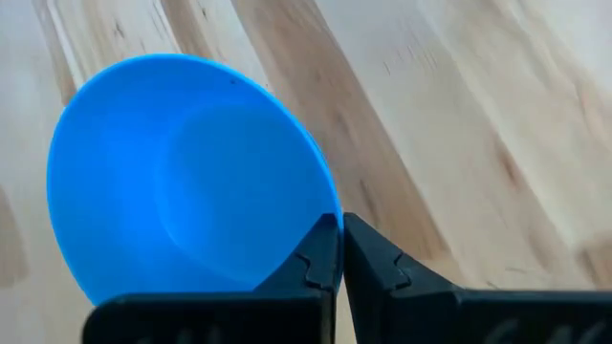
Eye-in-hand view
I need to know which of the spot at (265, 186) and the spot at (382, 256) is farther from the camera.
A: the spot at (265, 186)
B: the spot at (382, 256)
A
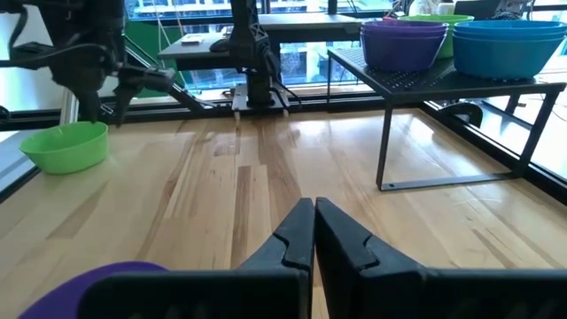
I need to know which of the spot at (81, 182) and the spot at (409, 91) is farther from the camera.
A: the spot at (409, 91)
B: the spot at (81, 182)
B
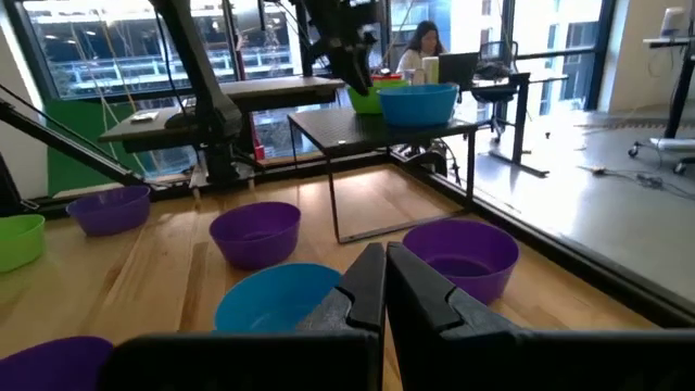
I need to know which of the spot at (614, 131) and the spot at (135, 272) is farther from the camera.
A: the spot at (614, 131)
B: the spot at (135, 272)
A
